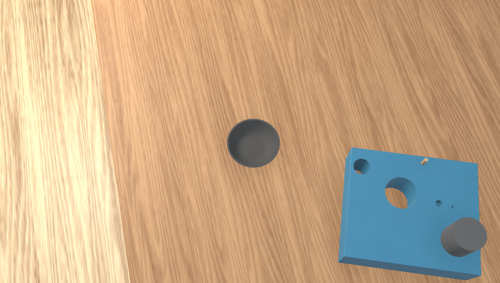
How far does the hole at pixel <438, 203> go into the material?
12 mm.
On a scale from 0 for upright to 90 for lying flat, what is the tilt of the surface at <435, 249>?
90 degrees.
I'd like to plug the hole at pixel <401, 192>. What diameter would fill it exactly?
53 mm.
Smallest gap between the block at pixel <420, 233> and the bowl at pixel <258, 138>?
120 mm.
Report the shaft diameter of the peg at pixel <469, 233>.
50 mm.
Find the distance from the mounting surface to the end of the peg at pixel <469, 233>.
51 mm.
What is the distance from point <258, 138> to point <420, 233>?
316 mm.
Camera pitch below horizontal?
68 degrees.
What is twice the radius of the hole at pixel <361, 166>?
28 mm.
